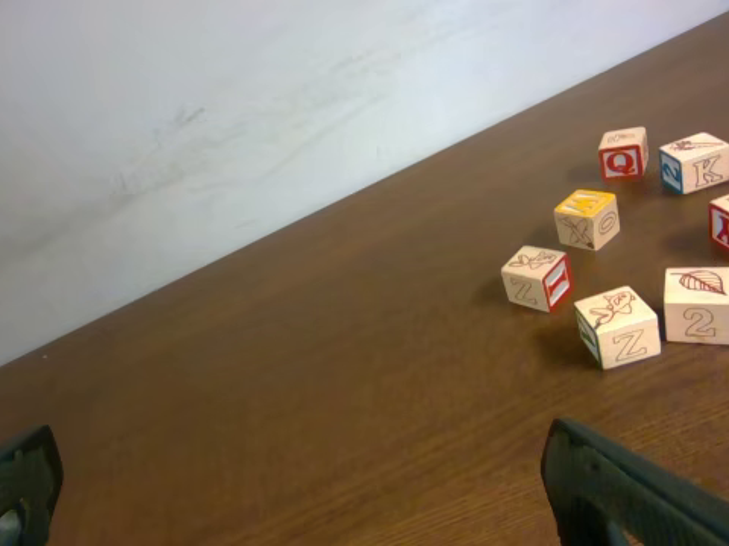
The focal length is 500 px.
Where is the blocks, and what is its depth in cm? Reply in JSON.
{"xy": [618, 325], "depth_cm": 26.1}
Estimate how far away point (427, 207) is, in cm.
52.3
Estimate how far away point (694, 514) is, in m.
0.061
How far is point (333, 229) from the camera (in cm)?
57.8
